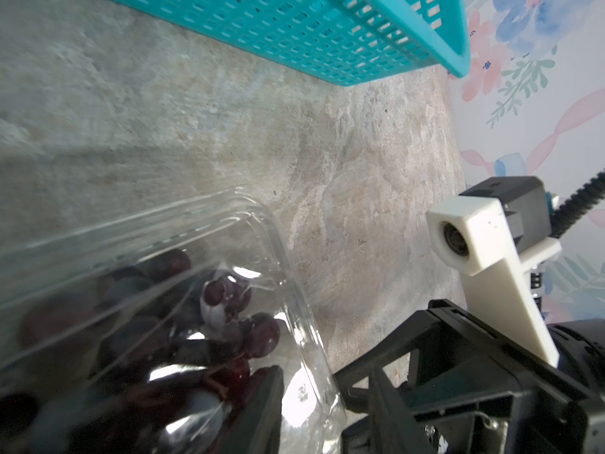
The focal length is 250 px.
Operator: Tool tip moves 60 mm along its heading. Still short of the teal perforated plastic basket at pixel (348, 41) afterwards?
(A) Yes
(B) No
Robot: (A) Yes
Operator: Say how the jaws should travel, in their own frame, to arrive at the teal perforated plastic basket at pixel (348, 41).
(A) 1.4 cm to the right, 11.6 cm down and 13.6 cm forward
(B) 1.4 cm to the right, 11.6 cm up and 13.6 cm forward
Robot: (B) 1.4 cm to the right, 11.6 cm up and 13.6 cm forward
